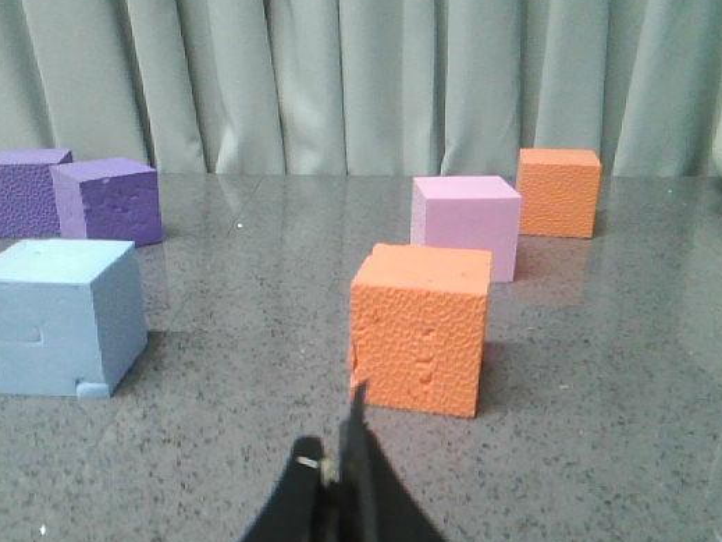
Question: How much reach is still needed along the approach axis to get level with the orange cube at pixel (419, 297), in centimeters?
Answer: 17.9 cm

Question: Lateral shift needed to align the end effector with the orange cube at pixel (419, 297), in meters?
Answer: 0.037 m to the right

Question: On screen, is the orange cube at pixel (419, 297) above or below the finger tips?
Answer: above

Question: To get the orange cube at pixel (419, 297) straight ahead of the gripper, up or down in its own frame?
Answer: down

